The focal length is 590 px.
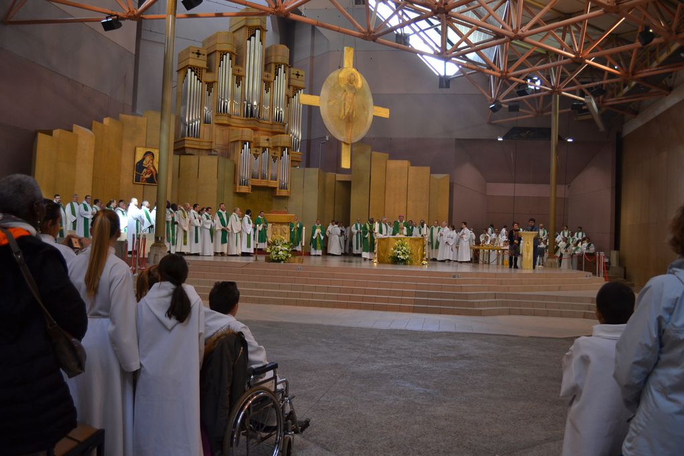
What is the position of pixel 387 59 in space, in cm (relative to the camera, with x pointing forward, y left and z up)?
(2398, -185, 681)

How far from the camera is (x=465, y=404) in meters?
5.04

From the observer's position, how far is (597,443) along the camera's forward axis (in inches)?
102

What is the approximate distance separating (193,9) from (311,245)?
386 inches

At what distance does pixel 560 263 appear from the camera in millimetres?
21859

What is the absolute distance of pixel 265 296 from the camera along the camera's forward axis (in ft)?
40.2

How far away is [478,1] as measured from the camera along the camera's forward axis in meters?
13.6

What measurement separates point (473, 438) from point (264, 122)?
17306mm

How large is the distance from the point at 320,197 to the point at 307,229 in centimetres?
132

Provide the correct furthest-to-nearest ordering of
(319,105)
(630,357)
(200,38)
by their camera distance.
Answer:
(200,38) > (319,105) > (630,357)

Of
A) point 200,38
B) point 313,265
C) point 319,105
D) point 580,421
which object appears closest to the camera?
point 580,421

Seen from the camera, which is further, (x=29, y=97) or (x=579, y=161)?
(x=579, y=161)

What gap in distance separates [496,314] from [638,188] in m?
12.0

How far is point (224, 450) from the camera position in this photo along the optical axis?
308 centimetres

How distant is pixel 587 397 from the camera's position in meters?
2.62

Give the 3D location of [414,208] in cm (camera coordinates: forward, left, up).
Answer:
(2180, -265, 73)

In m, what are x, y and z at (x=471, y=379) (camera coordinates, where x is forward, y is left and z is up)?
(5.92, -1.29, -1.51)

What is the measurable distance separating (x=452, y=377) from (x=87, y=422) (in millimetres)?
3906

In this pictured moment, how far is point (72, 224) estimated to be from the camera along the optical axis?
14391 millimetres

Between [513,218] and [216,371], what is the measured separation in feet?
72.8

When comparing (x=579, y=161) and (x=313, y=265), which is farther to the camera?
(x=579, y=161)

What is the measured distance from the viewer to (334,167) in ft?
76.7

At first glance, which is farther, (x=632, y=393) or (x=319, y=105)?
(x=319, y=105)
